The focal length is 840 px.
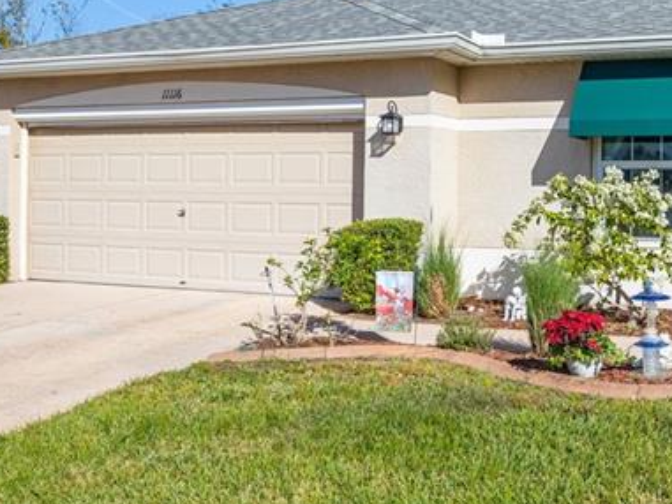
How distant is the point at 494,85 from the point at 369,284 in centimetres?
337

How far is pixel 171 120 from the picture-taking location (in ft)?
45.1

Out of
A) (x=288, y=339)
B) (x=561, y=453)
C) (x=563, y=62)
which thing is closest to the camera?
(x=561, y=453)

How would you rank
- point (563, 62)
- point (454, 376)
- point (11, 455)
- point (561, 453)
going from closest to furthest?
point (561, 453) → point (11, 455) → point (454, 376) → point (563, 62)

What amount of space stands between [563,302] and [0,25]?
101ft

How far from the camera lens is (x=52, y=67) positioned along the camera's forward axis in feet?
46.6

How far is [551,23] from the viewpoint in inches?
461

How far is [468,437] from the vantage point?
5.56 metres

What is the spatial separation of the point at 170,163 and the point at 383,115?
12.7 ft

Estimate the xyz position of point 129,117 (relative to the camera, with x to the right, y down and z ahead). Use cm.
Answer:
(-302, -213, 1408)

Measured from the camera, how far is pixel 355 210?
12248 mm

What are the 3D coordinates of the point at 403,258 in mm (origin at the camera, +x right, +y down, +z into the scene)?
(898, 67, 10840)

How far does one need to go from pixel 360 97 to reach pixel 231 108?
7.00 ft

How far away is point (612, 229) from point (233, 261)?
6.24m

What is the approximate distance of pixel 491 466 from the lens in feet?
16.5

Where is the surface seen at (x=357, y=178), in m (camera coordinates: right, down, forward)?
(0.36, -1.05, 12.20)

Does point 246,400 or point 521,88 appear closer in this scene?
point 246,400

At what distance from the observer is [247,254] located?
13125mm

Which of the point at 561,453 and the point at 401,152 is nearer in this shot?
the point at 561,453

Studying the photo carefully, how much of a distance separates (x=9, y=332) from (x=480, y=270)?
5672 millimetres

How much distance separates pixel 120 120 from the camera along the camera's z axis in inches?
559

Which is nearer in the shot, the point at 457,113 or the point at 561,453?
the point at 561,453

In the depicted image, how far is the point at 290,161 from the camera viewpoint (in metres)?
12.8
